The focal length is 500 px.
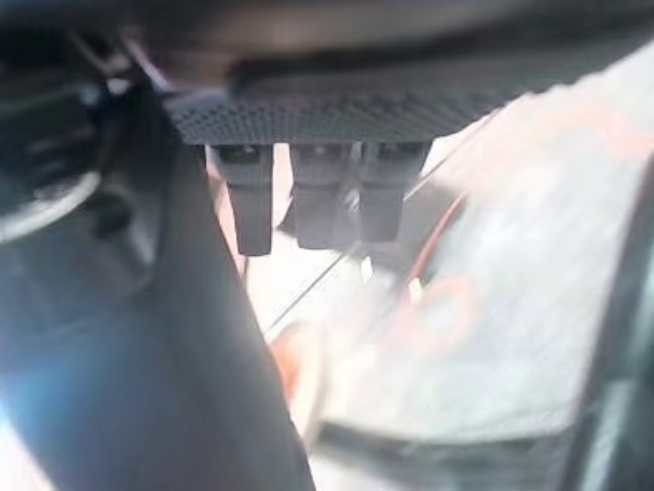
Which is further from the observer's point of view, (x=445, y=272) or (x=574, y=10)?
(x=445, y=272)

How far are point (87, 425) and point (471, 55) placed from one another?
0.059m

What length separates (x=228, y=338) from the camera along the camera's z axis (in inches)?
2.43

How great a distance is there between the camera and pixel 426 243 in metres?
0.423

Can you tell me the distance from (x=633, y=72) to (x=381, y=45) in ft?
0.967

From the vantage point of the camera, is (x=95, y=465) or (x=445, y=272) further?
(x=445, y=272)

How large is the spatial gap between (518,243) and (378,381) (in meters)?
0.154

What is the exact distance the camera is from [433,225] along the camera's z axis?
1.399ft

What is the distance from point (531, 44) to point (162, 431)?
0.194 ft

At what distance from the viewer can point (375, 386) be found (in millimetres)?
401

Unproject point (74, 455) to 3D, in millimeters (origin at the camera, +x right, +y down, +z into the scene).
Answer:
(-31, 26, 57)

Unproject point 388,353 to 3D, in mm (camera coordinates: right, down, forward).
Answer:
(49, 88, 405)

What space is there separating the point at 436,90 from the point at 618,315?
0.219 metres

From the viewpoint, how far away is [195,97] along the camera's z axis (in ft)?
0.198

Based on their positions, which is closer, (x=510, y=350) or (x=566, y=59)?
(x=566, y=59)

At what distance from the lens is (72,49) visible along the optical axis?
4.9 centimetres

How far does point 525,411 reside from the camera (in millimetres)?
258

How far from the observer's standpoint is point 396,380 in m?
0.380

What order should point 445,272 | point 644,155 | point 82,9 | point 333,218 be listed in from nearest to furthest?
point 82,9, point 333,218, point 644,155, point 445,272

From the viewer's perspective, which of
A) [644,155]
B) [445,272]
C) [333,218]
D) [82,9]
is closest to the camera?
[82,9]

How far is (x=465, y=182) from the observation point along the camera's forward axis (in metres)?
0.408

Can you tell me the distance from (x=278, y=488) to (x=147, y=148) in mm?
52

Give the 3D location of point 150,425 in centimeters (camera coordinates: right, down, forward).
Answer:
(-2.2, 2.2, 5.8)
